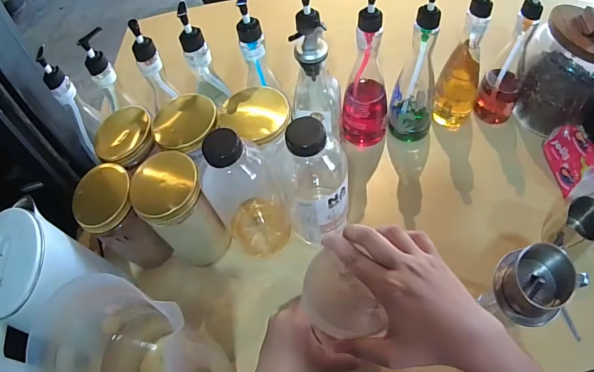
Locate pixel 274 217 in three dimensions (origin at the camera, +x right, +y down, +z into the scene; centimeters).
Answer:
(-3.3, 4.5, 60.7)

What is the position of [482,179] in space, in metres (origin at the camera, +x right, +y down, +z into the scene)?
(0.291, -0.015, 0.616)

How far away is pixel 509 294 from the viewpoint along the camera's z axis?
0.406m

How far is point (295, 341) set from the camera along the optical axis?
17.44 inches

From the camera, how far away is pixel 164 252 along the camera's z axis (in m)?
0.604

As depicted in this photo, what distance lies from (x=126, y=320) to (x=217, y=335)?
144 mm

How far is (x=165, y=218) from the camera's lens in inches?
18.34

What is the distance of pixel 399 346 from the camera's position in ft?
0.983

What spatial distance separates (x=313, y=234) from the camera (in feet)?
1.699

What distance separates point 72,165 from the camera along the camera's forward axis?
0.626 metres

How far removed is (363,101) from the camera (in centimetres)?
58.7

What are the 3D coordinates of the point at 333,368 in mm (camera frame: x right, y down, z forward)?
(38, 207, 442)

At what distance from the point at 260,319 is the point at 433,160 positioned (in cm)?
36.0

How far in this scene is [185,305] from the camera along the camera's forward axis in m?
0.556
